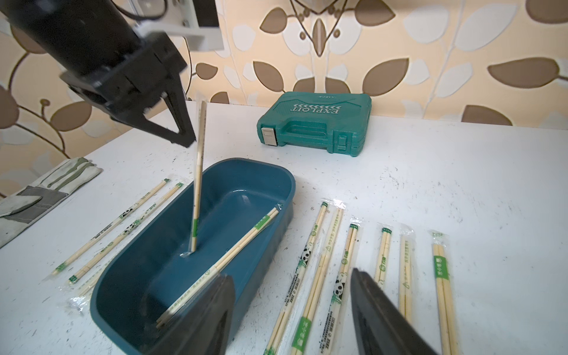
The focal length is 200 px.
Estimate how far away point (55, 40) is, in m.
0.133
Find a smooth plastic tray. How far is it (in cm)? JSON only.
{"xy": [146, 276], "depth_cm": 27.1}
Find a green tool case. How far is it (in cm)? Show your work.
Pixel: (324, 121)
Opposite edges: (266, 112), (367, 126)
Apparent span = √((367 - 266)² + (126 - 112)²) = 102 px
Real span ≈ 23.9 cm
Distance from the camera = focal length · real span / apparent span = 200 · 23.9 / 102 = 46.9 cm
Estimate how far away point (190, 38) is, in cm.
20.9
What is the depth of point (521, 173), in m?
0.333
